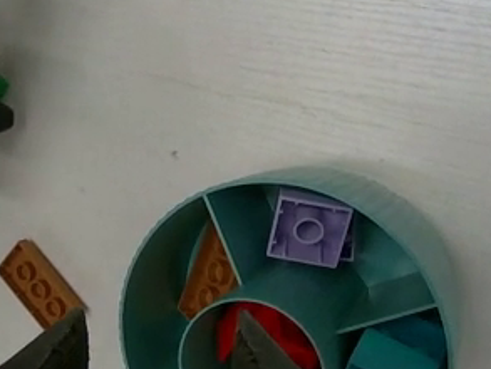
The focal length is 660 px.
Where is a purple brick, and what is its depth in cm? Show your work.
Pixel: (310, 227)
Endpoints: (273, 221), (345, 236)
Span in the image = √((345 − 273)² + (236 − 221)²) = 74 px
True span ≈ 3.2 cm
Distance = focal length × true span / span in the image = 660 × 3.2 / 74 = 28.5 cm
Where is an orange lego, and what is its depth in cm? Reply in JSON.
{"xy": [27, 272], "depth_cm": 43.9}
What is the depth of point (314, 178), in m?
0.28
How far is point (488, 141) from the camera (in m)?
0.32
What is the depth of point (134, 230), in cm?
41.0
